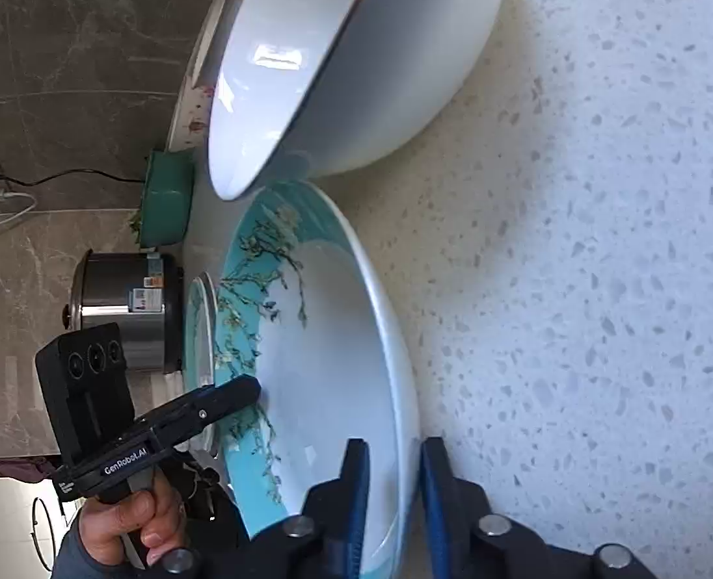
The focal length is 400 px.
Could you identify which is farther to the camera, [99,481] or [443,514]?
[99,481]

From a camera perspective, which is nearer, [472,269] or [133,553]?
[472,269]

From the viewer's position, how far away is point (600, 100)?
78 millimetres

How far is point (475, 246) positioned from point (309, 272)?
8.8 cm

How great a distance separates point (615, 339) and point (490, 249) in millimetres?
45

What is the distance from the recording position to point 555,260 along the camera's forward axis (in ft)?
0.29

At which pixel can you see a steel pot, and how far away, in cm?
(129, 314), 58.4 cm

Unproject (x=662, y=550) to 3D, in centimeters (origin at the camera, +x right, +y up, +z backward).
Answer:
(6.5, -5.4, -5.2)

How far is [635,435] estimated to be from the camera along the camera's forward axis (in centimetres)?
6.5

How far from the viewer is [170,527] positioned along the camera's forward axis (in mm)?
187

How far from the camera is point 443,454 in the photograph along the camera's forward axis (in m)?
0.10

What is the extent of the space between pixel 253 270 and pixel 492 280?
0.14 meters

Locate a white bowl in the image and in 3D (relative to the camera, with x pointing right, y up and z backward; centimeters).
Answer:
(351, 49), at (-0.2, 4.3, -6.1)

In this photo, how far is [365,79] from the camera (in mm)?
70

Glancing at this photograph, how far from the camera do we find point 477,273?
11.1 centimetres

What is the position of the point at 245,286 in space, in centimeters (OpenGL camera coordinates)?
(-6.4, 0.2, -22.3)

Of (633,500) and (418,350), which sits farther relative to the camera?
(418,350)

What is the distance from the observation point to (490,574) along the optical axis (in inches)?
2.24

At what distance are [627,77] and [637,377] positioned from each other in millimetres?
73
